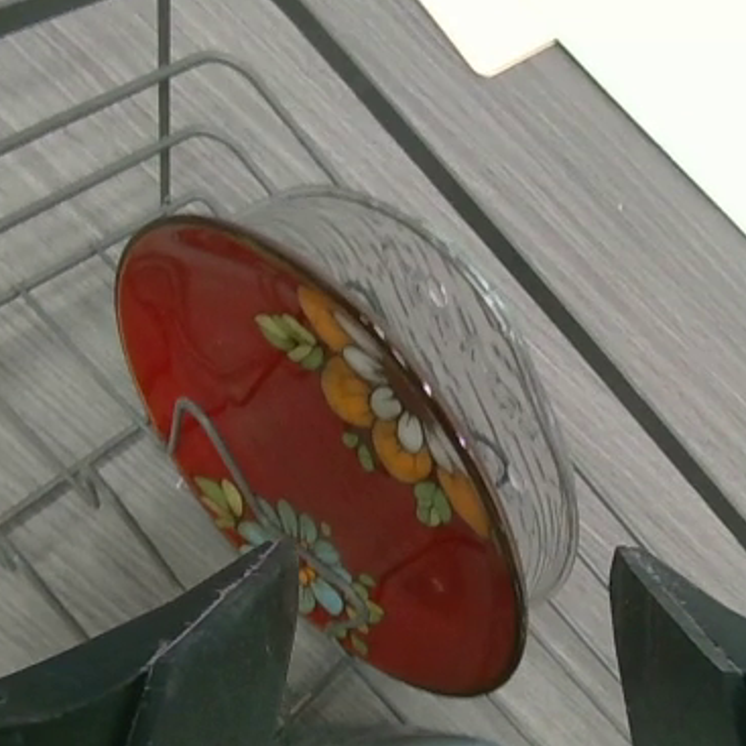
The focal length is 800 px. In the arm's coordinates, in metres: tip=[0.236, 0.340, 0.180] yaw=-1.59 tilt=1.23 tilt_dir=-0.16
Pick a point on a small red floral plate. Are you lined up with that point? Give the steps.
Small red floral plate: pixel (301, 423)
Going straight down, the gripper lands at: (292, 649)
Error right in the picture ≈ -0.019 m
Error up in the picture ≈ 0.051 m
Picture right, in the arm's axes = (cos(yaw), sin(yaw)) = (cos(-1.59), sin(-1.59)) = (-0.019, -1.000)
Picture up, in the arm's axes = (-sin(yaw), cos(yaw)) = (1.000, -0.019)
Move = error right × picture right + error up × picture up = -0.019 × (-0.019, -1.000) + 0.051 × (1.000, -0.019) = (0.051, 0.018) m
Target = tip + move = (0.236, 0.340) + (0.051, 0.018) = (0.287, 0.358) m
Distance to move = √(0.051² + 0.018²) = 0.054 m
Lined up (within 0.02 m)? 0.054 ≥ 0.02, so no
